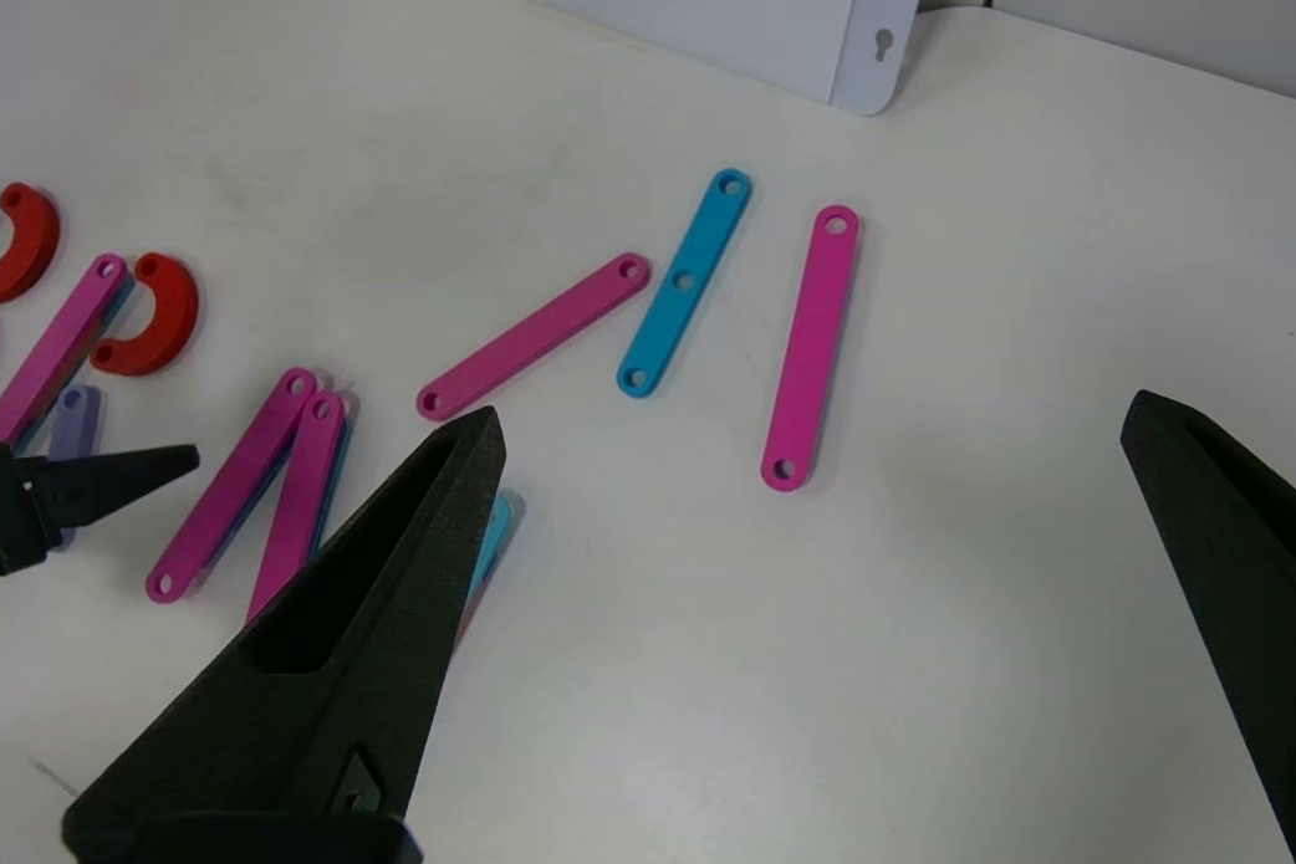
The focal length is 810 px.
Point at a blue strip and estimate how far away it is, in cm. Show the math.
Location: (682, 287)
Edge pixels: (629, 395), (739, 172)
Size in the image = √((739 − 629)² + (395 − 172)²) = 249 px
True size ≈ 12.0 cm
Distance = focal length × true size ÷ size in the image = 810 × 12.0 ÷ 249 = 39.0 cm
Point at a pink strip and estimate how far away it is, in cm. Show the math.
Location: (593, 296)
Edge pixels: (421, 412), (646, 261)
Size in the image = √((646 − 421)² + (412 − 261)²) = 271 px
True size ≈ 13.1 cm
Distance = focal length × true size ÷ size in the image = 810 × 13.1 ÷ 271 = 39.2 cm
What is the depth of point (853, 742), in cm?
33.0
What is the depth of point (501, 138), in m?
0.42
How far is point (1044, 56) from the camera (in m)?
0.38
